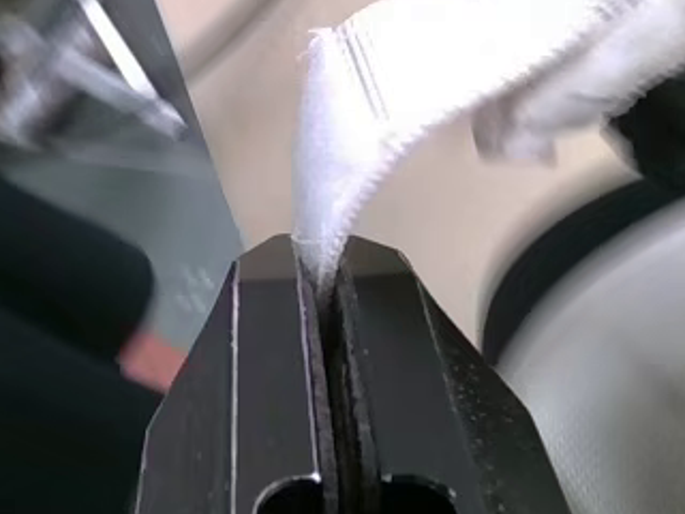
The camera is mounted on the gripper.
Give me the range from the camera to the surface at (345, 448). 69mm
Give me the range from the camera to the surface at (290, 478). 61mm
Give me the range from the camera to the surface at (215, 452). 63mm
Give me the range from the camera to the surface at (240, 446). 63mm
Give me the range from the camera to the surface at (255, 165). 284mm
